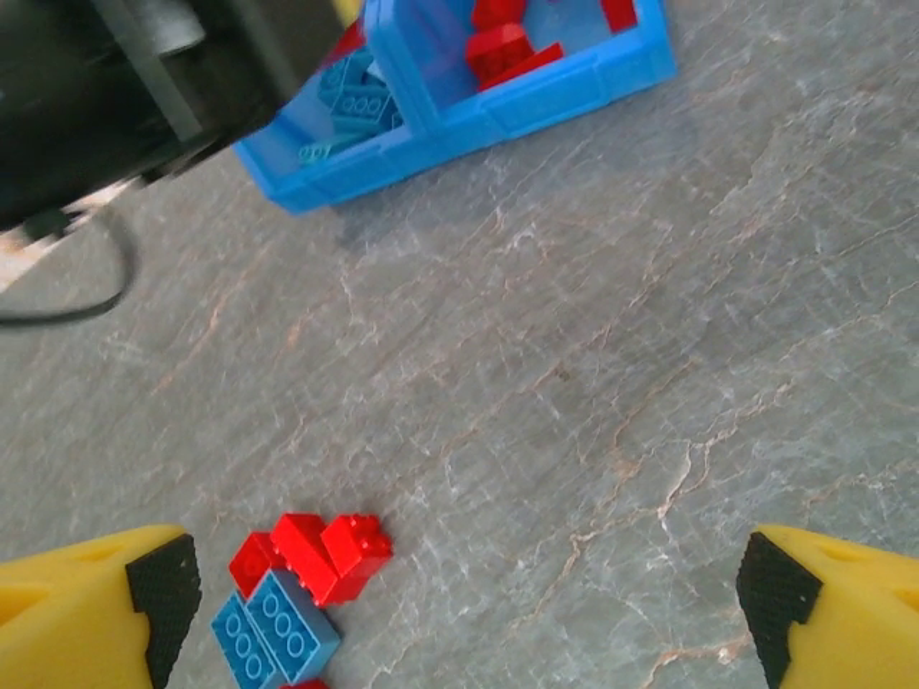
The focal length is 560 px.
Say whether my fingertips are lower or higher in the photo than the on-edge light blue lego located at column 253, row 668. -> higher
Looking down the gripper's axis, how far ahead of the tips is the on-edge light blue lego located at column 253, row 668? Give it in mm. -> about 158 mm
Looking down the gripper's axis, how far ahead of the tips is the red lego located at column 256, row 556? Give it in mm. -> about 206 mm
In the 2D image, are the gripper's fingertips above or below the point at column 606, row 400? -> below
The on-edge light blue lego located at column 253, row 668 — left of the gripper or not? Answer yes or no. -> yes
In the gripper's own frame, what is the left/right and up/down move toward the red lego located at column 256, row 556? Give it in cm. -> 14.2 cm to the left, 22.3 cm down
